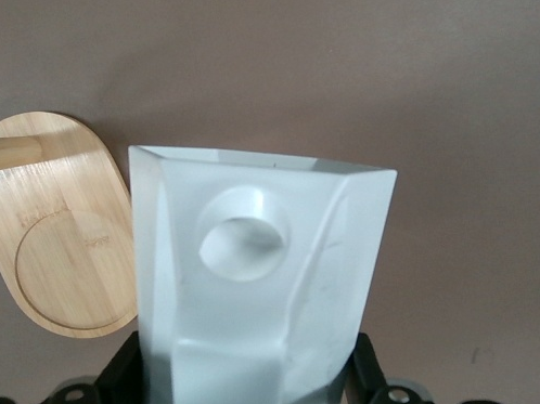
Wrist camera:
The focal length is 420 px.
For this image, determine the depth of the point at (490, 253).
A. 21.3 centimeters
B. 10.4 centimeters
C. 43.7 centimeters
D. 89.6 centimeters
C
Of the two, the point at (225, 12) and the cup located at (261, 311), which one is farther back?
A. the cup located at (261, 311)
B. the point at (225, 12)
B
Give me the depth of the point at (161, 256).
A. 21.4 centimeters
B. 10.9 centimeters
B
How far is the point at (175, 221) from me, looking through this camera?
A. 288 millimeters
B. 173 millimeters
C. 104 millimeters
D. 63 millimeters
C
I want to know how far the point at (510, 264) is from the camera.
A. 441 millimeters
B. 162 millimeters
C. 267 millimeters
A
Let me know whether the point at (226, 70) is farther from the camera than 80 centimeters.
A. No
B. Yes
A
